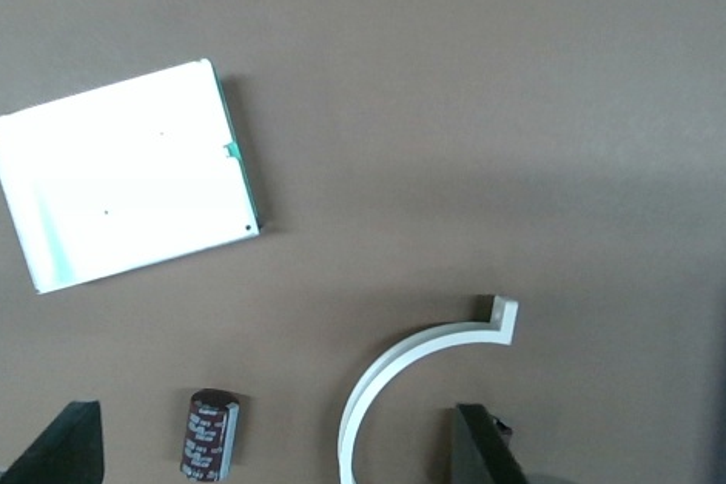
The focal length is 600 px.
[request] What's the along-axis gap between the gripper tips and the small dark capacitor?
[reply] 18.2 centimeters
